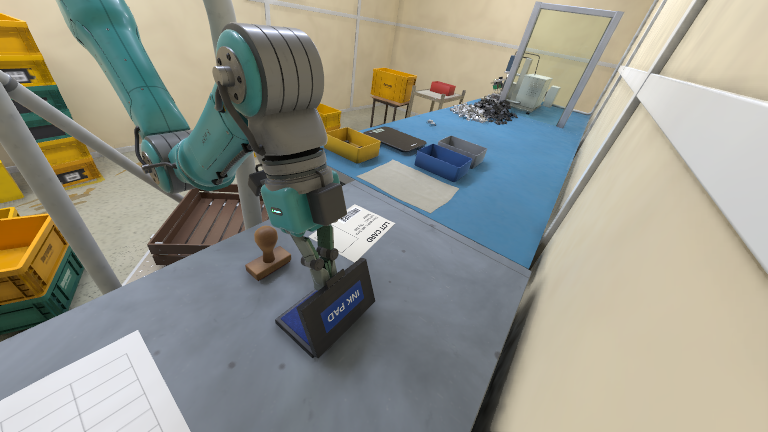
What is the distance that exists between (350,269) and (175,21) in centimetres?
300.2

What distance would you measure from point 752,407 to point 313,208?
0.882ft

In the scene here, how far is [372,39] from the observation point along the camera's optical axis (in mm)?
4079

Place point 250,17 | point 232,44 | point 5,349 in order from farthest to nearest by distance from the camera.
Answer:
1. point 250,17
2. point 5,349
3. point 232,44

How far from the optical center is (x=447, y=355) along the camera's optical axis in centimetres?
36.4

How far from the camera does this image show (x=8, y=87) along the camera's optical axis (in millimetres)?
648

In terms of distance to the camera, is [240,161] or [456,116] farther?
[456,116]

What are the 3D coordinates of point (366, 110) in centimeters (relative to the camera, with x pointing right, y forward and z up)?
(-28.8, 454.1, 173.8)

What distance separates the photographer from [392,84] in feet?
10.285

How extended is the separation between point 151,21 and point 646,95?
3.081m

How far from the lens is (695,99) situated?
0.695ft

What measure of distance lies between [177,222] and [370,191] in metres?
1.186

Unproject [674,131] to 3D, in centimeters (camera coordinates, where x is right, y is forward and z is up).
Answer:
(23.0, 21.8, 6.7)

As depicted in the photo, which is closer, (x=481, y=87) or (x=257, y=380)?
(x=257, y=380)

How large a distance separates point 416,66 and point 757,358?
16.350ft

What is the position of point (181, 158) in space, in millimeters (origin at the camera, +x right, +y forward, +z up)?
(-298, 406, 85)

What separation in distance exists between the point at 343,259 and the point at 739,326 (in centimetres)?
42.8

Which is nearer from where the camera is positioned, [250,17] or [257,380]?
[257,380]

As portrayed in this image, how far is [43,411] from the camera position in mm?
258

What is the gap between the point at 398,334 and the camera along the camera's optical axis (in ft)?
1.238

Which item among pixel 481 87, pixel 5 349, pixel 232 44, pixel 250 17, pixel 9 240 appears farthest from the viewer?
pixel 481 87

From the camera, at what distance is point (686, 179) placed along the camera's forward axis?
0.615 feet

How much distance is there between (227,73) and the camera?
0.219 meters
